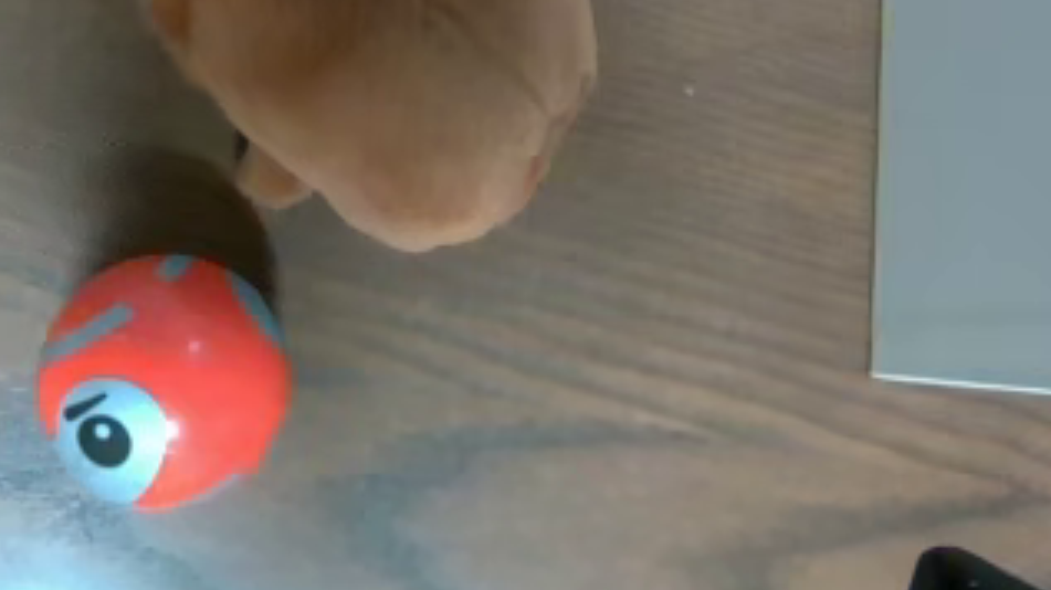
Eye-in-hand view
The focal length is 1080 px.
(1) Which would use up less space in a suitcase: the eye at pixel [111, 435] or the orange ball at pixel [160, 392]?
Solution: The eye.
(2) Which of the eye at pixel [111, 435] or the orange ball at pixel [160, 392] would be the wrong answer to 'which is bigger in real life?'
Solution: The eye.
